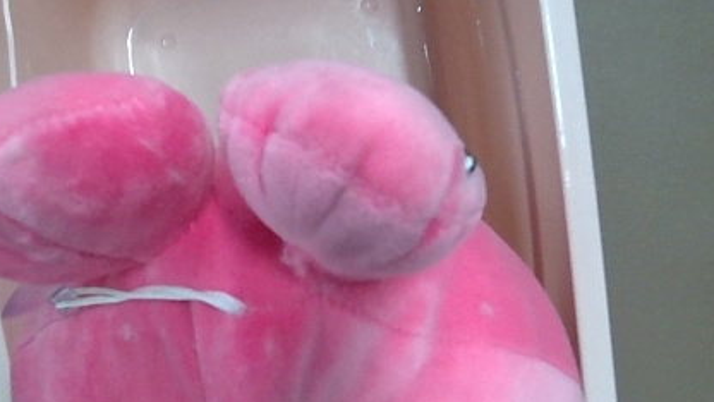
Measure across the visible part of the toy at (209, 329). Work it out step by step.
Real size ≈ 15.8 cm
Endpoints: (17, 340), (555, 312)
Size in pixels = √((555 − 17)² + (340 − 312)²) = 539 px
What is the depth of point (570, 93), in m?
0.230
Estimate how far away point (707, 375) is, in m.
0.380
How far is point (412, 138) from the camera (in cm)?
16.0
